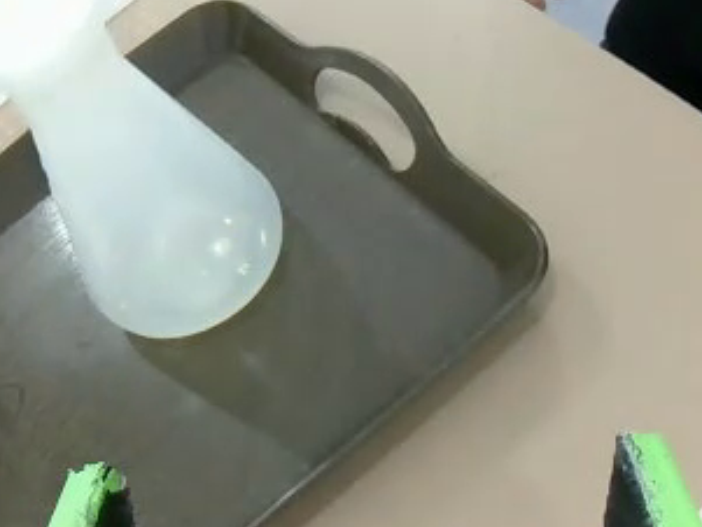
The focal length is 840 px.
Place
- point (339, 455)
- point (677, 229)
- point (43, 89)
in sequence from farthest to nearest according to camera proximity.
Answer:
point (677, 229), point (339, 455), point (43, 89)

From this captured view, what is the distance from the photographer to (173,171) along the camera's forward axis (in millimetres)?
338

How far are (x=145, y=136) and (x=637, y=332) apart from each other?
8.85 inches

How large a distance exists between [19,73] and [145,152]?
65 mm

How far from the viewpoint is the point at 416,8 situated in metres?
0.495

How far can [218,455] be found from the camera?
371 millimetres

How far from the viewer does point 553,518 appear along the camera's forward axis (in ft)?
1.066

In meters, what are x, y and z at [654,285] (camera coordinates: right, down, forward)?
(0.138, 0.010, 0.368)

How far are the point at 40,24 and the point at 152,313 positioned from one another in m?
0.147

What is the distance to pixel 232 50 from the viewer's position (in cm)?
50.4

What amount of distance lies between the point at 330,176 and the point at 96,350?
0.492 feet

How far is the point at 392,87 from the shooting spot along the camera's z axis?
41.3cm

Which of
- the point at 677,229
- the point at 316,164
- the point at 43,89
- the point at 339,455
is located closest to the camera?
the point at 43,89

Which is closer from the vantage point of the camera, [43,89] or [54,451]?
[43,89]

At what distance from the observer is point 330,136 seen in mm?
452

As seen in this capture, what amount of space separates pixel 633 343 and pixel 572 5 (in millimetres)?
1470

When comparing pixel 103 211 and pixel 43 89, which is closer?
pixel 43 89

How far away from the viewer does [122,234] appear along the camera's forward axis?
34.3cm

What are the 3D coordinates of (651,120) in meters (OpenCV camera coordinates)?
(0.155, -0.075, 0.415)

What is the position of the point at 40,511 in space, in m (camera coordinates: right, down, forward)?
(-0.149, 0.119, 0.376)

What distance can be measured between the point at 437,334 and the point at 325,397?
0.189 ft

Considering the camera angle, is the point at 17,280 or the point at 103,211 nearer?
the point at 103,211

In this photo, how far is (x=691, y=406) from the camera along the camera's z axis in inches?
13.17
